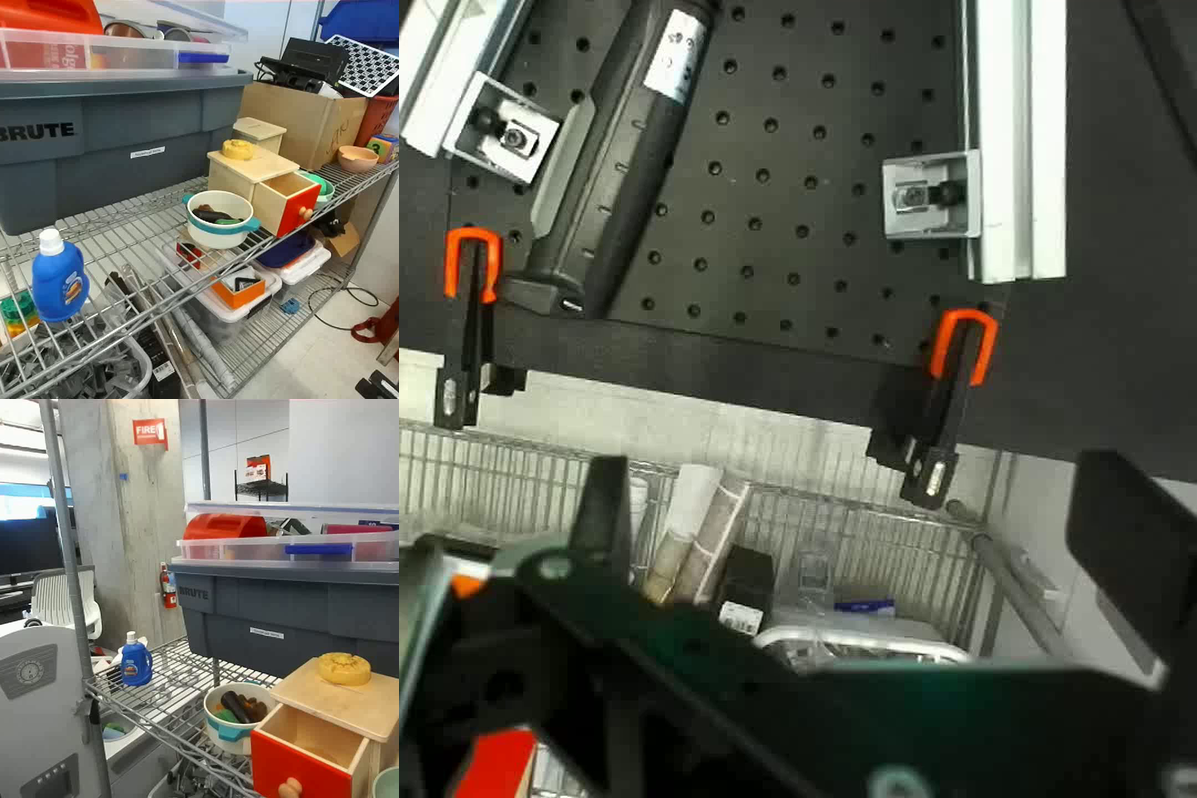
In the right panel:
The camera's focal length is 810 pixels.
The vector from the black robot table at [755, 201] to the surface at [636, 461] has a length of 782 millimeters.
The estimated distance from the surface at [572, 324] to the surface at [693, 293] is 71 millimeters.
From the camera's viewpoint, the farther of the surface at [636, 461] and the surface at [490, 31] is the surface at [636, 461].
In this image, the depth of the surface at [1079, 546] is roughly 165 millimeters.
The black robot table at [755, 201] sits 425 millimeters from the camera.
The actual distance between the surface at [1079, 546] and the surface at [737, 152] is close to 311 millimeters.
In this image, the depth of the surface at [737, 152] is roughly 420 millimeters.
